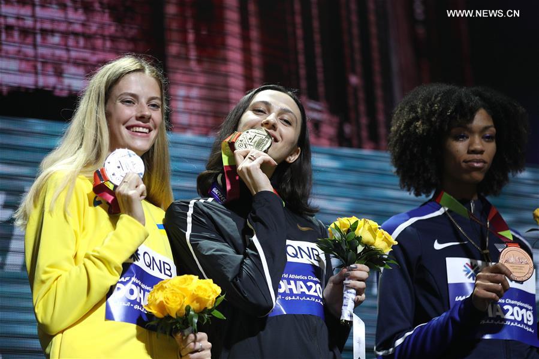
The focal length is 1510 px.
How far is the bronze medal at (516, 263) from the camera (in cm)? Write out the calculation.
Edges: (505, 247), (529, 278)
Real span ≈ 18.4 cm
Span in the image = √((529 - 505)² + (278 - 247)²) = 39 px
Depth = focal length × real span / span in the image = 1510 × 18.4 / 39 = 712.4 cm
